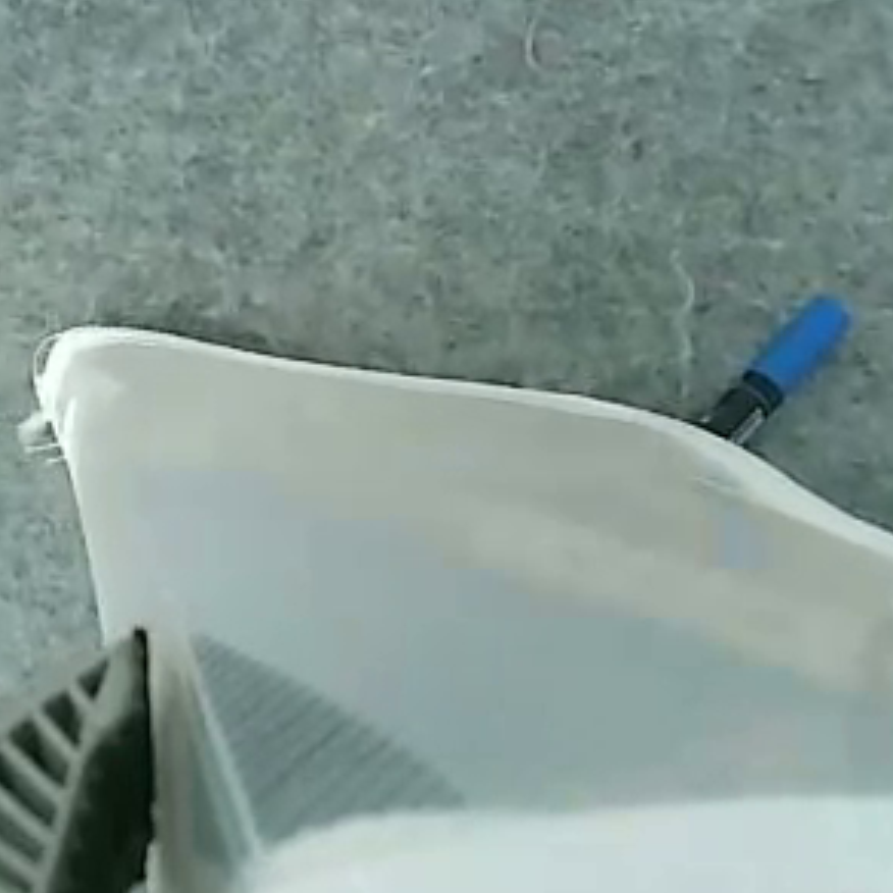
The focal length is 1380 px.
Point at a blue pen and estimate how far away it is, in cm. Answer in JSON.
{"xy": [796, 353], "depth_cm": 28.6}
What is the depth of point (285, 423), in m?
0.264
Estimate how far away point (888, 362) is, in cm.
29.0
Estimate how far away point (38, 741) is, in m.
0.122
